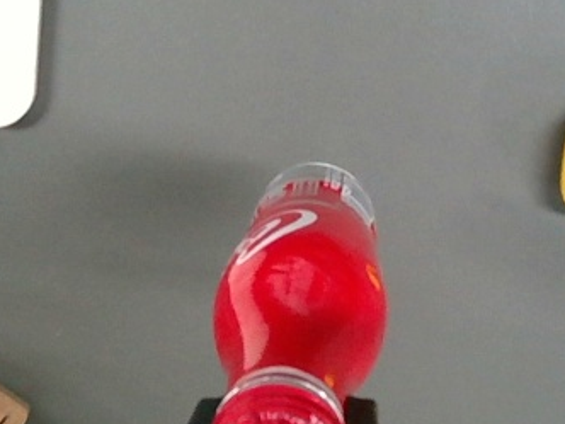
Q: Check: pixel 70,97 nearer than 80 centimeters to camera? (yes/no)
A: Yes.
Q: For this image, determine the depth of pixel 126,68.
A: 49.5 centimeters.
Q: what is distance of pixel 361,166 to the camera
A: 49.9 centimeters.
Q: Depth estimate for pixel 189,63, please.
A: 48.9 centimeters.
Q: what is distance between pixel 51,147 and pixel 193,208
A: 11.9 centimeters.
